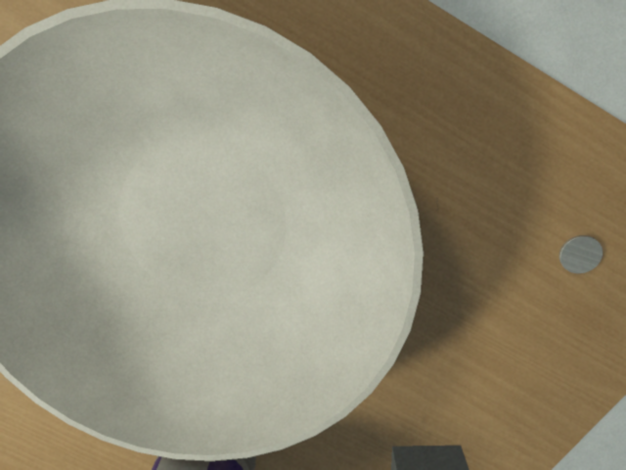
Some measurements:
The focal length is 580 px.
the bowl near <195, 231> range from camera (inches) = 10.4
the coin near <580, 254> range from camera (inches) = 10.1
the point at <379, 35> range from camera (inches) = 9.1
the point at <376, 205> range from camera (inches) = 9.0
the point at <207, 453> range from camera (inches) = 10.0
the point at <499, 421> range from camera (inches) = 11.7
